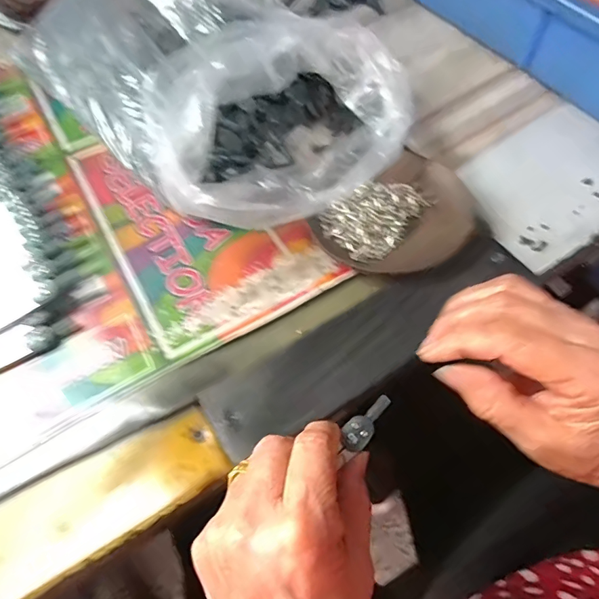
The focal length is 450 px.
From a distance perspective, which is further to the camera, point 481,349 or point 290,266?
point 290,266

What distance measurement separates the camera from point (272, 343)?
29.2cm

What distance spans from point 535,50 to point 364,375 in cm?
33.4

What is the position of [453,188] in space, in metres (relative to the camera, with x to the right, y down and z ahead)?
(0.111, -0.081, 0.331)

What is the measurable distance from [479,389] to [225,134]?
10.48 inches

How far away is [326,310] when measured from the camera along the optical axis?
301 mm

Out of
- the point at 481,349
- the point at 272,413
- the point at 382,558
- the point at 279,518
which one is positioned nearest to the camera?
the point at 279,518

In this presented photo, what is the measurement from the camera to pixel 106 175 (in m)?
0.369

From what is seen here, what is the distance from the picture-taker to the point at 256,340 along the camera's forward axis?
29.3 centimetres

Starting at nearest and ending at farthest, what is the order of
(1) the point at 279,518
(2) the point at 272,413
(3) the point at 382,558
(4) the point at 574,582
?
(1) the point at 279,518 < (2) the point at 272,413 < (4) the point at 574,582 < (3) the point at 382,558

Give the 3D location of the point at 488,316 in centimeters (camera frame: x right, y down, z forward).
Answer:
(9.2, 0.8, 22.3)

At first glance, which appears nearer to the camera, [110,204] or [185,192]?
[185,192]

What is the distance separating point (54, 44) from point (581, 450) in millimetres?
477

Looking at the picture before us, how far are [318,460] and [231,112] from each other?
292mm

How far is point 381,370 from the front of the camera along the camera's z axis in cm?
28.4

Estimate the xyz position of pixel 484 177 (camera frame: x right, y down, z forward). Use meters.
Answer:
(0.149, -0.098, 0.368)

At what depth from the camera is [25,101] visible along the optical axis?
1.341 ft

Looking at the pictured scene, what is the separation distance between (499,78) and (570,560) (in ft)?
1.306

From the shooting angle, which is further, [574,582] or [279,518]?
[574,582]

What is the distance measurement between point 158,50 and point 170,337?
21.6 centimetres

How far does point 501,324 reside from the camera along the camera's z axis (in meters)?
0.215

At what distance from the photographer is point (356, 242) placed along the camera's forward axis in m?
0.314

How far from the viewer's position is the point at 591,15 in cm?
34.2
